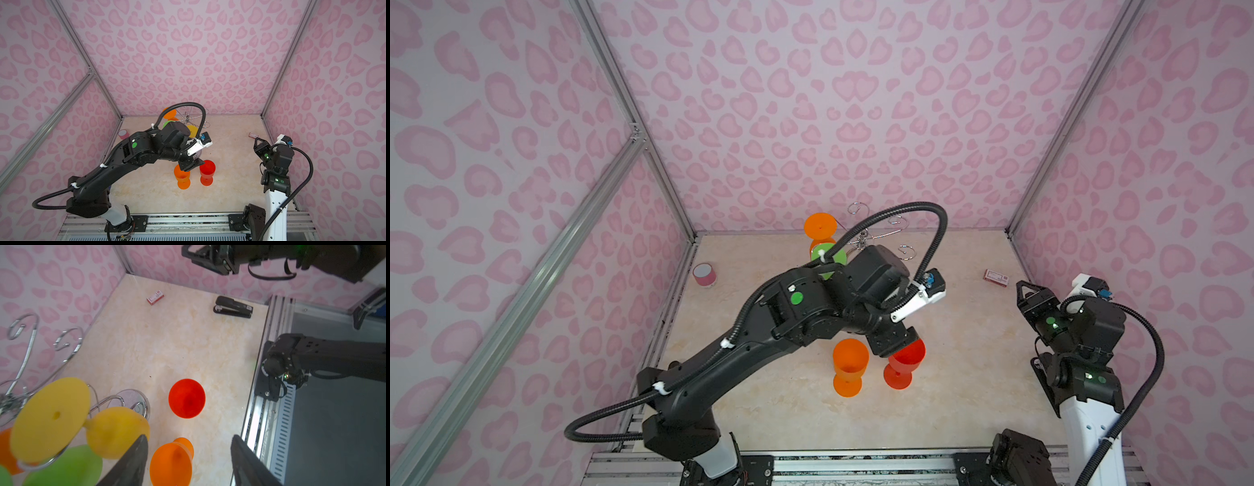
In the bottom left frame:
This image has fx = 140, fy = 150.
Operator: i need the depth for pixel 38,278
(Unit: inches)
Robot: 17.1 in
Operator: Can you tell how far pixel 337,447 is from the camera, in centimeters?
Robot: 37.8 cm
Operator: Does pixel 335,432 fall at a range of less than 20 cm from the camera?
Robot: no
